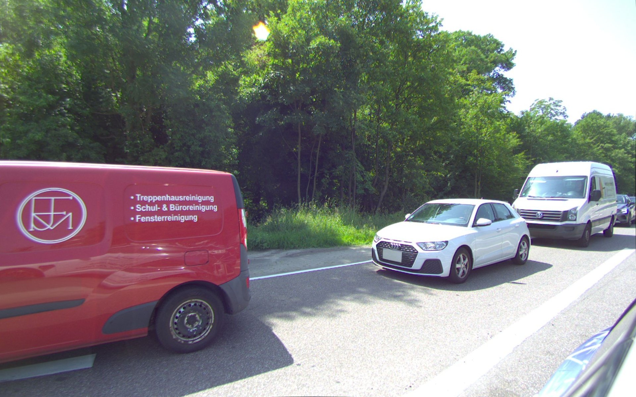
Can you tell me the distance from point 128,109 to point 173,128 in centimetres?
154

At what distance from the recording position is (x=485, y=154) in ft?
110

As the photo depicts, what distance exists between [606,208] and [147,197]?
13470 millimetres

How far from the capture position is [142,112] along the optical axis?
1108 centimetres

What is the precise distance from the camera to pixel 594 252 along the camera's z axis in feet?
27.8

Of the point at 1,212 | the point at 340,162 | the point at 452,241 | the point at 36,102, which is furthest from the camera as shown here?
the point at 340,162

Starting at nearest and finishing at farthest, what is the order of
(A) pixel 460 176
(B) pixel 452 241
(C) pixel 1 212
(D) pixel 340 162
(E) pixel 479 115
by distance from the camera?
(C) pixel 1 212 < (B) pixel 452 241 < (D) pixel 340 162 < (E) pixel 479 115 < (A) pixel 460 176

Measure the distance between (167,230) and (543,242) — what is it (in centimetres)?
1107

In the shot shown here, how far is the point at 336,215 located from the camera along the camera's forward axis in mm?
11765

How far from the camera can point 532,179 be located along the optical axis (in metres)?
11.2

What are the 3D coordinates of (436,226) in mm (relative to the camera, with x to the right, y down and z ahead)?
(2210, 551, 5946)

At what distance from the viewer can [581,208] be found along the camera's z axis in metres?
9.26

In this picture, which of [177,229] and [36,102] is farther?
[36,102]

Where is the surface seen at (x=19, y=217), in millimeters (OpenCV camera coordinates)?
(-2321, 171, 2593)

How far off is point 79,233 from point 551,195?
12.0 metres

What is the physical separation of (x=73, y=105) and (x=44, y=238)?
924cm

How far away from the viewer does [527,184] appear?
36.7ft

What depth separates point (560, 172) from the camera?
10673mm

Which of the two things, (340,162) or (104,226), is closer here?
(104,226)

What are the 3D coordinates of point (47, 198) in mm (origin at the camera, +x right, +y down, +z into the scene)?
(-2181, 28, 2691)

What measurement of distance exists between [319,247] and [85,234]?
6858mm

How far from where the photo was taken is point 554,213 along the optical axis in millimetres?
9553

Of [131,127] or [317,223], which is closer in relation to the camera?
[317,223]
